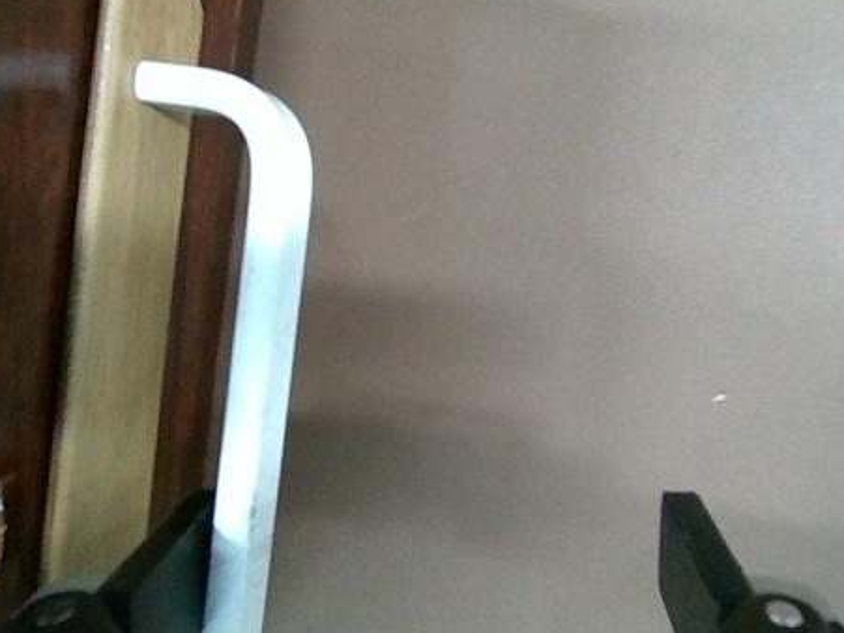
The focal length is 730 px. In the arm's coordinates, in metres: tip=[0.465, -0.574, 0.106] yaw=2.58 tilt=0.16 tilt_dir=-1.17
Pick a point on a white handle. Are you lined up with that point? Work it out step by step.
White handle: at (281, 158)
Where the gripper would land: (506, 419)
Offset right in the image ≈ -0.020 m
Offset up in the image ≈ 0.079 m
Image right, in the arm's axes = (cos(yaw), sin(yaw)) = (cos(2.58), sin(2.58)) = (-0.846, 0.533)
Image up, in the arm's axes = (-sin(yaw), cos(yaw)) = (-0.533, -0.846)
Move = offset right * image right + offset up * image up = -0.020 * (-0.846, 0.533) + 0.079 * (-0.533, -0.846) = (-0.025, -0.077) m
Target = tip + move = (0.465, -0.574) + (-0.025, -0.077) = (0.440, -0.651) m
Length of the move = sqrt((-0.025)^2 + (-0.077)^2) = 0.081 m
Lined up (within 0.02 m)? 0.081 >= 0.02, so no
